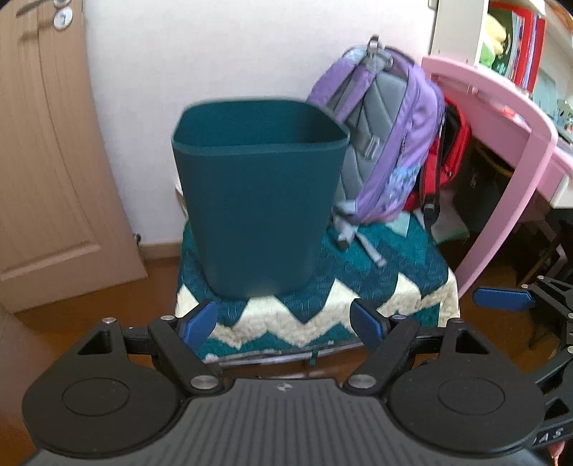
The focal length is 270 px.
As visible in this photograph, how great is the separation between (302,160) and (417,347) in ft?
0.766

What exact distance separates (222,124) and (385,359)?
46.0 cm

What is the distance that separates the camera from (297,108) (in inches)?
17.26

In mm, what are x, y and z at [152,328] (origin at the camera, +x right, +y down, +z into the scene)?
(-48, 33, 86)

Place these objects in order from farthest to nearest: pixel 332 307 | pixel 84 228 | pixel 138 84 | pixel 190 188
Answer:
pixel 84 228, pixel 138 84, pixel 332 307, pixel 190 188

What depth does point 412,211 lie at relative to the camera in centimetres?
68.8

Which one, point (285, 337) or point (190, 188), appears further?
point (285, 337)

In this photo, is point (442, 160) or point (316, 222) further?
point (442, 160)

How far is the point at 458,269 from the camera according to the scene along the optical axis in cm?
60.6

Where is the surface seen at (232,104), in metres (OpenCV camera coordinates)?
(-0.089, -0.231, 0.421)

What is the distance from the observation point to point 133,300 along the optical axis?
2.826 feet

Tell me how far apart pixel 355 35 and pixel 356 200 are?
0.485 m

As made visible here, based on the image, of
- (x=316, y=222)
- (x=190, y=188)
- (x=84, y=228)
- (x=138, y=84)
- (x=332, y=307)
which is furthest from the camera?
(x=84, y=228)

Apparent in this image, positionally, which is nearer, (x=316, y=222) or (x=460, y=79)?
(x=316, y=222)

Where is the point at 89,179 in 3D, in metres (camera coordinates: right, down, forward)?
(-0.554, -0.167, 0.606)

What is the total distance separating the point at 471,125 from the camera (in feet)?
1.691

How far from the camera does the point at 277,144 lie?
485mm

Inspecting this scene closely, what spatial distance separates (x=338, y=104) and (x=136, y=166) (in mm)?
612

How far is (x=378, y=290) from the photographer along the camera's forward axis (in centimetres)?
50.0

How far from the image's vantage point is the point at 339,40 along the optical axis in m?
0.577

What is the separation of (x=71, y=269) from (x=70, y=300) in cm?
18.2

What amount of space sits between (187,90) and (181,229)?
1.671ft

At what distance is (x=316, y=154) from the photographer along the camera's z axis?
28.3cm
